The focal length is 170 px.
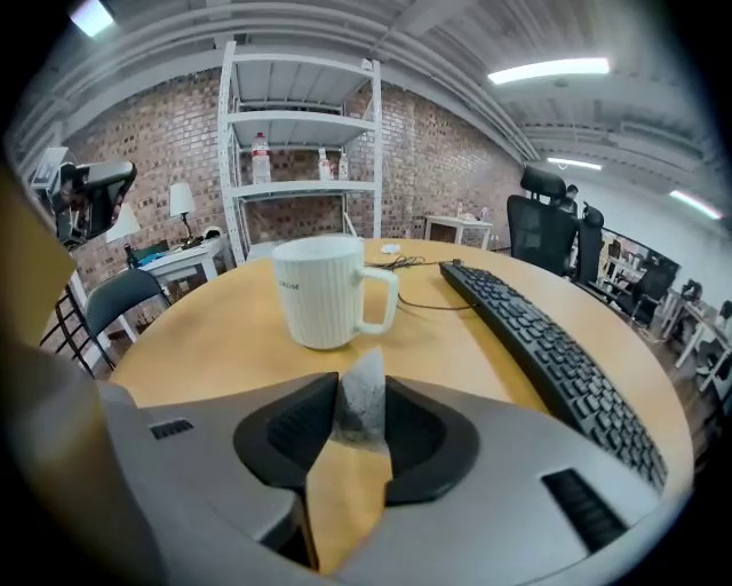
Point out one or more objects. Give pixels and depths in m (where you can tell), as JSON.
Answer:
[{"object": "small pale tea bag", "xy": [364, 401]}, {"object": "cup", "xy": [325, 288], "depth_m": 0.132}]

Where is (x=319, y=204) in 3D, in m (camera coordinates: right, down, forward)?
(-0.430, -0.823, 1.496)

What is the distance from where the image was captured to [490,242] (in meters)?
3.05

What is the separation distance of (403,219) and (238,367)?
2.16 meters

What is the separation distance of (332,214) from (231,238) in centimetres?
101.2

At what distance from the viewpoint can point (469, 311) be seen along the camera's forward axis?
0.720ft

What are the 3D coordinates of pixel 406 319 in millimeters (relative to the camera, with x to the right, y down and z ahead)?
(51, 35, 211)

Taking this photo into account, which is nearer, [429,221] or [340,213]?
[340,213]

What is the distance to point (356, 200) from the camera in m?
1.65

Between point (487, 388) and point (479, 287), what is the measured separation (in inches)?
6.25

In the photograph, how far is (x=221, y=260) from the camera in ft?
4.16

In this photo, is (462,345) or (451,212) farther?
(451,212)

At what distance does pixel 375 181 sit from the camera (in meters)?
1.04

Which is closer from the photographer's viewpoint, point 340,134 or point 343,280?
point 343,280

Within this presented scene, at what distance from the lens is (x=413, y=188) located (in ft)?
6.06

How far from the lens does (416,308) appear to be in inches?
9.12

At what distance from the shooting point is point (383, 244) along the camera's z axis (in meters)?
0.58

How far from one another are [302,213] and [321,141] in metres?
0.64
